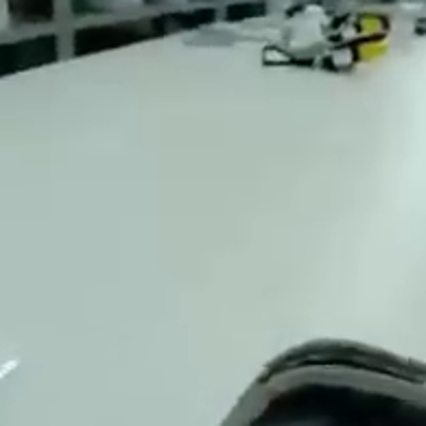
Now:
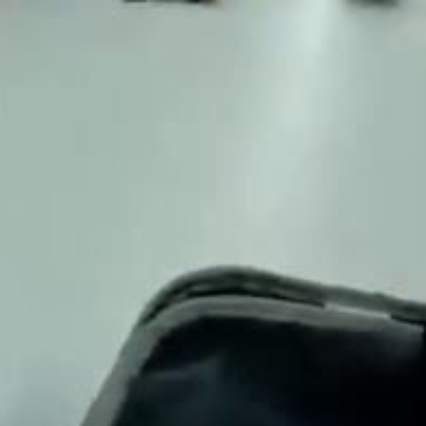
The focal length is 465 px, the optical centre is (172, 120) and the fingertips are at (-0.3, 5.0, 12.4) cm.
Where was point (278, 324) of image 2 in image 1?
[378, 399]
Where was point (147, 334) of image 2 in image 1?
[259, 398]
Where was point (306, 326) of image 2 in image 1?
[397, 400]
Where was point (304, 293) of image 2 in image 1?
[407, 372]
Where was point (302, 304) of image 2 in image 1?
[403, 381]
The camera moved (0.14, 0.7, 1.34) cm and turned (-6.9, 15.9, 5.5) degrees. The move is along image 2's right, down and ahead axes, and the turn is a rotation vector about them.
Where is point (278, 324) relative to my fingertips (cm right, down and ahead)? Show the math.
Same point in image 1: (378, 399)
Lens distortion: too large to triangulate
Depth by eye ≈ 16.1 cm
Right of the camera ≈ 4.0 cm
Down from the camera ≈ 7.7 cm
Offset = (right, down, depth) - fingertips = (4.0, 7.7, 16.1) - (-0.3, 5.0, 12.4) = (4.3, 2.7, 3.7) cm
Would the fingertips close on that exact spot? no
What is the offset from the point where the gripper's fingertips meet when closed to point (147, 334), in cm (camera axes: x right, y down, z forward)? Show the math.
Same point in image 1: (259, 398)
Lens distortion: too large to triangulate
Depth by eye ≈ 15.8 cm
Right of the camera ≈ -0.9 cm
Down from the camera ≈ 7.8 cm
Offset = (right, down, depth) - fingertips = (-0.9, 7.8, 15.8) - (-0.3, 5.0, 12.4) = (-0.6, 2.8, 3.4) cm
Would the fingertips close on that exact spot? no
